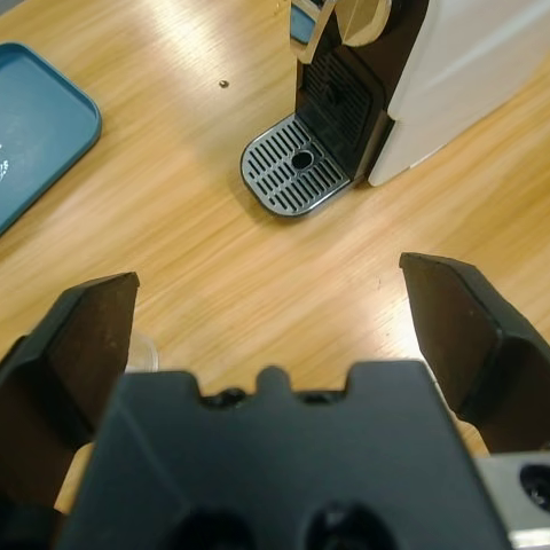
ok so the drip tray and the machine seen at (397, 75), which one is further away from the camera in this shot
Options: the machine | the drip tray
the drip tray
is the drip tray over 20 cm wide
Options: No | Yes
No
